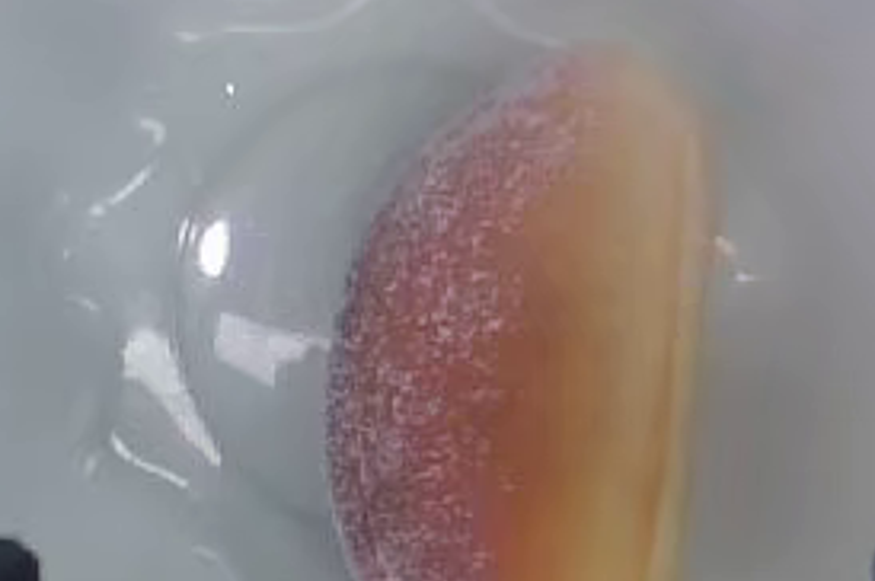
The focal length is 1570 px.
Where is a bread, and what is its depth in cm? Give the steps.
Position in the image: (518, 333)
Opposite edges: (334, 373), (691, 403)
Apparent span = √((691 − 334)² + (403 − 373)²) = 358 px
True span ≈ 5.8 cm
Depth = focal length × true span ÷ apparent span = 1570 × 5.8 ÷ 358 = 25.4 cm
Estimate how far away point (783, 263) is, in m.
0.287
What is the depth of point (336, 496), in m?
0.262
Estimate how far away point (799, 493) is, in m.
0.279
